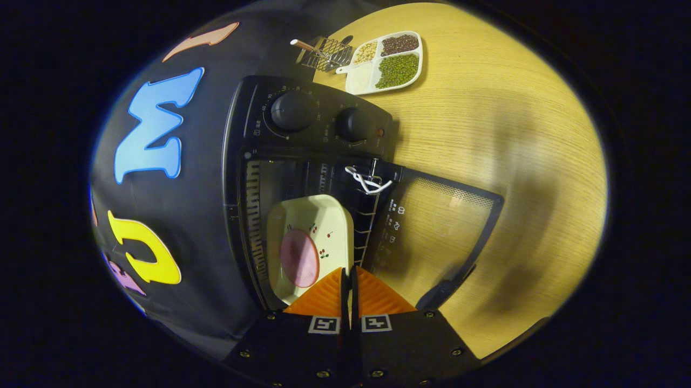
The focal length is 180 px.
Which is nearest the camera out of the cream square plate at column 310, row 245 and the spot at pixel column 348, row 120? The spot at pixel column 348, row 120.
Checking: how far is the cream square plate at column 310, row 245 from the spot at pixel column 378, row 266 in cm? Roughly 10.5 centimeters.
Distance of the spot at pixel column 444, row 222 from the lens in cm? Roughly 15.1 centimeters.
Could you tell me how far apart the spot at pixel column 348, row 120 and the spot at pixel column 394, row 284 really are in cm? Roughly 22.7 centimeters.
